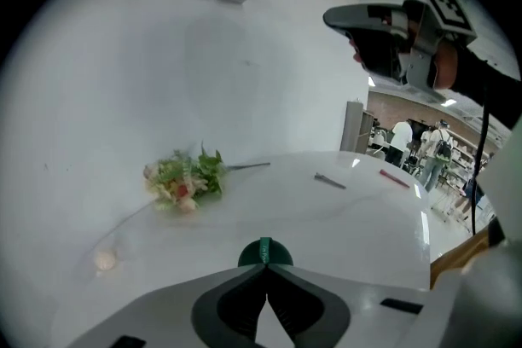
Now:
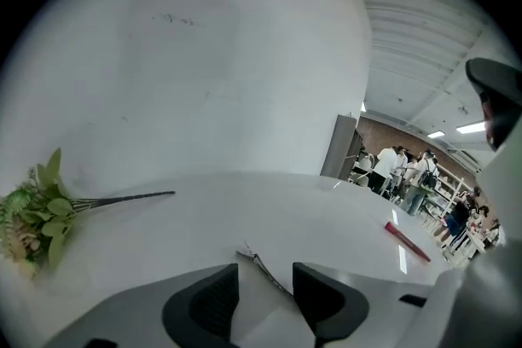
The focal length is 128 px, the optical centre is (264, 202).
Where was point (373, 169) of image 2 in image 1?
[389, 143]
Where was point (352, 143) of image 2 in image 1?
[363, 123]
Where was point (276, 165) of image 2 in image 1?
[307, 147]
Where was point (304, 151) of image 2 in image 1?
[324, 135]
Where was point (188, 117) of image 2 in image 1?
[265, 123]
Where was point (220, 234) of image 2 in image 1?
[301, 173]
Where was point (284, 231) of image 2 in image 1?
[326, 172]
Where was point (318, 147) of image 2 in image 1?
[334, 131]
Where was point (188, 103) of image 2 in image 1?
[264, 116]
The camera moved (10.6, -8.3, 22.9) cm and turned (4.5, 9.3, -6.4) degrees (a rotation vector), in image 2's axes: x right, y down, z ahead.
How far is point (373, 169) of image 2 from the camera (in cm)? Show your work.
In image 1: (389, 143)
Lens distortion: too large to triangulate
Estimated depth ≈ 243.6 cm
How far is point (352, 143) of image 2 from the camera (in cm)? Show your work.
In image 1: (363, 123)
Lens distortion: too large to triangulate
Estimated depth ≈ 88.2 cm
